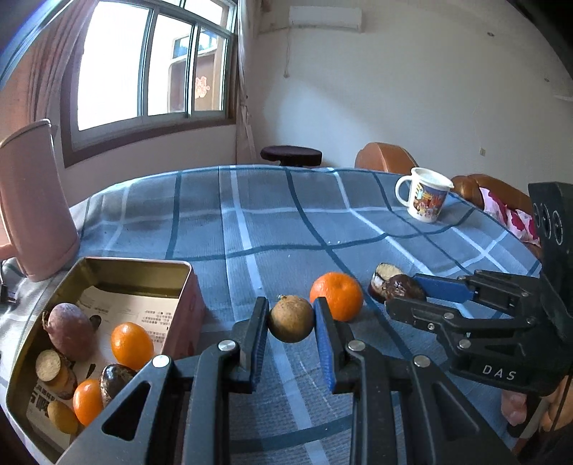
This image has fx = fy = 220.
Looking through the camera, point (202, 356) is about 69 mm away.
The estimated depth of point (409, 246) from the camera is 306 mm.
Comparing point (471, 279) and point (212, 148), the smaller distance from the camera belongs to point (471, 279).
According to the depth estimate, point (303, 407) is 119 mm from the camera.
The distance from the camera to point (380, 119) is 1969 mm.
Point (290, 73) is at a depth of 1901 mm.
